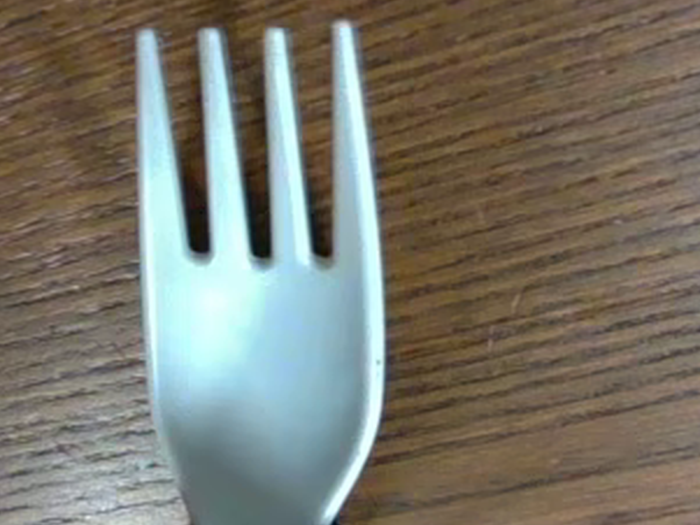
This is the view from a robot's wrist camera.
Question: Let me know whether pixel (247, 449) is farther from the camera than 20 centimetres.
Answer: no

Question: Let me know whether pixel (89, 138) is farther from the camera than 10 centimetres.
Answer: no

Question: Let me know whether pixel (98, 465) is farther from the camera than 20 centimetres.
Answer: no

